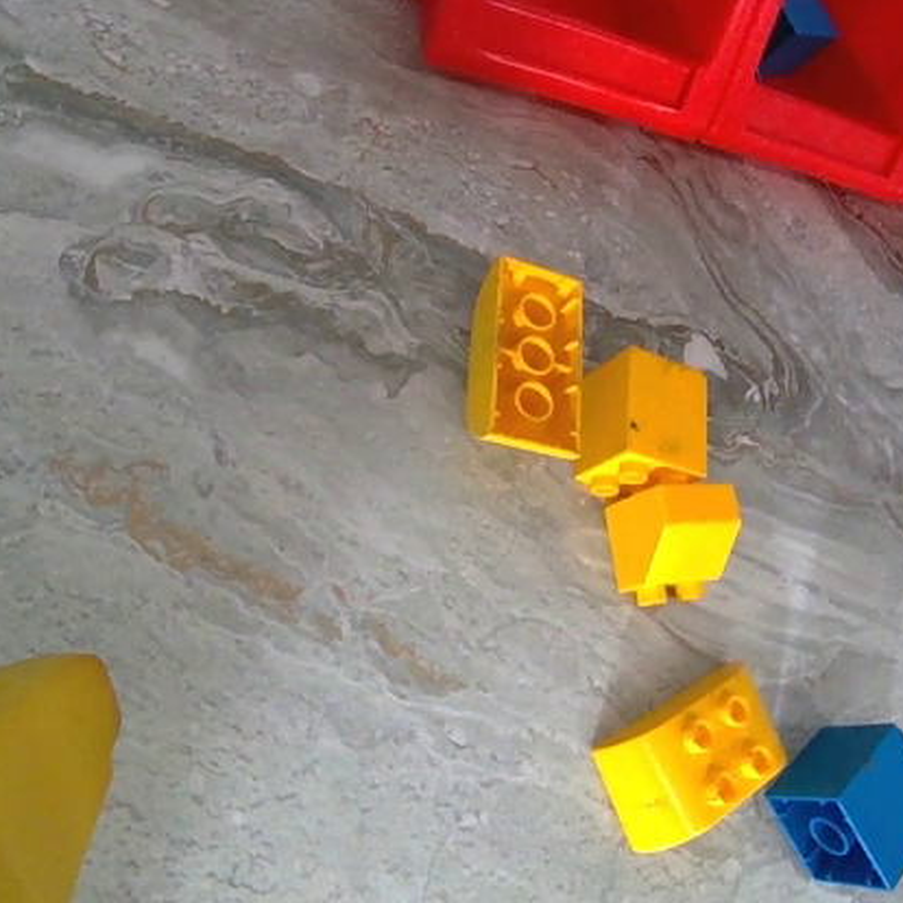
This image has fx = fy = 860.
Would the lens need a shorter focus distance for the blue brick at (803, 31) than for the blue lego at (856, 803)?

No.

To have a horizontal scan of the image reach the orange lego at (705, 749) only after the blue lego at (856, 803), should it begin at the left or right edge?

Right.

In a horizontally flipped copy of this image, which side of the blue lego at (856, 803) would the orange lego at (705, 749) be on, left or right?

Right.

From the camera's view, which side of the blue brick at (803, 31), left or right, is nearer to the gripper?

Left.

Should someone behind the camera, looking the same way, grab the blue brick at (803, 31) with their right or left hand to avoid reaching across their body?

Right.

